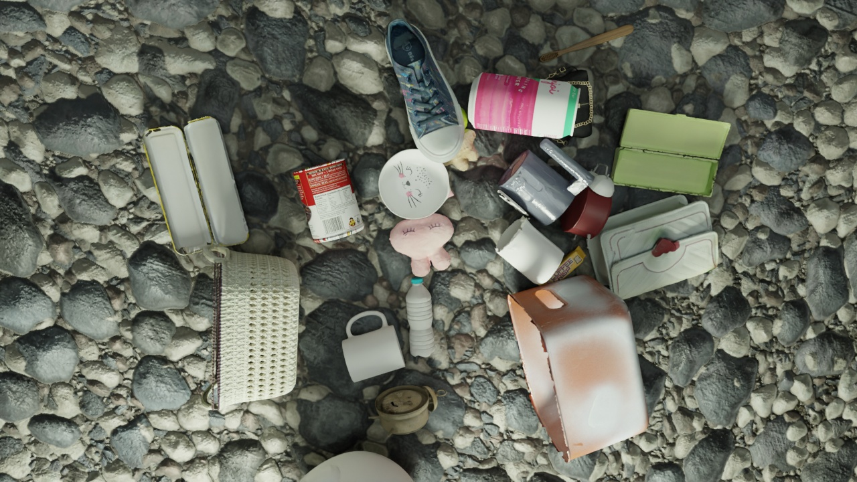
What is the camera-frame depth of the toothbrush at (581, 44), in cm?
102.4
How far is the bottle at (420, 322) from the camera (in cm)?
106.0
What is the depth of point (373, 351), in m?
1.014
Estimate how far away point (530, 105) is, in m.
0.929
